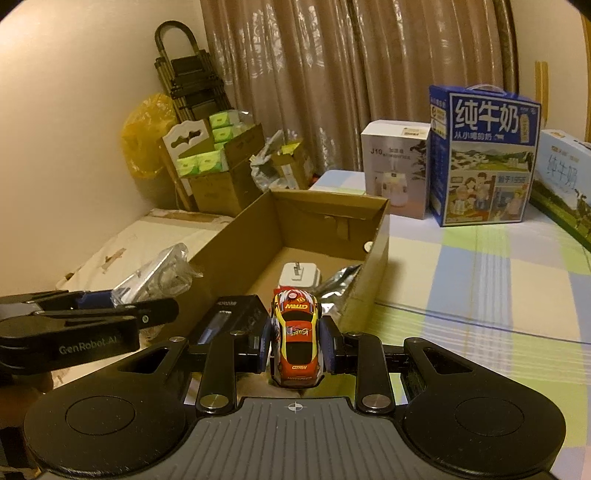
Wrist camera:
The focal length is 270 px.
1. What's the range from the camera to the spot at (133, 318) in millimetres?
The spot at (133, 318) has a depth from the camera of 136 mm.
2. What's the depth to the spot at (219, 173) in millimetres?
The distance between the camera and the spot at (219, 173) comes out to 1161 mm.
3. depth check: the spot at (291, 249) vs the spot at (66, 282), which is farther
Between the spot at (66, 282) and the spot at (291, 249), the one that lies farther from the camera is the spot at (66, 282).
